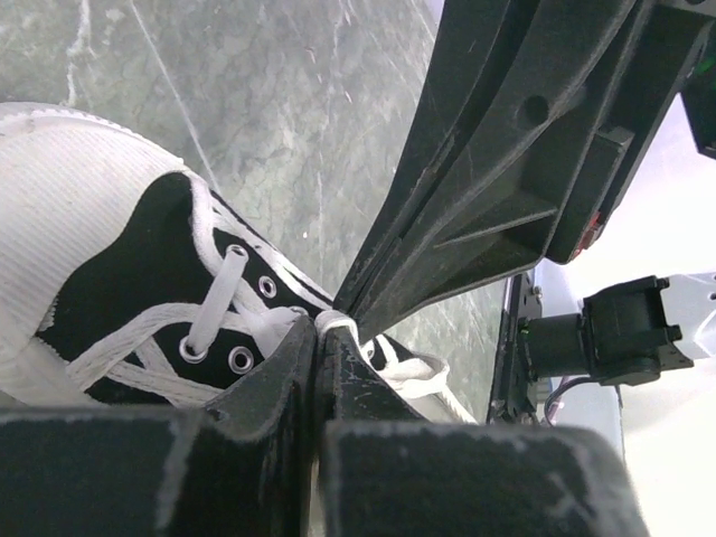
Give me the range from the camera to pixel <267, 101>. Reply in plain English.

Measured from the camera, pixel <267, 101> is 10.7 in away.

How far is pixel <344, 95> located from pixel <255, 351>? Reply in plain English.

As the crow flies, pixel <344, 95> to pixel <255, 351> is 9.5 in.

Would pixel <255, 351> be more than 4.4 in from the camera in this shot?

Yes

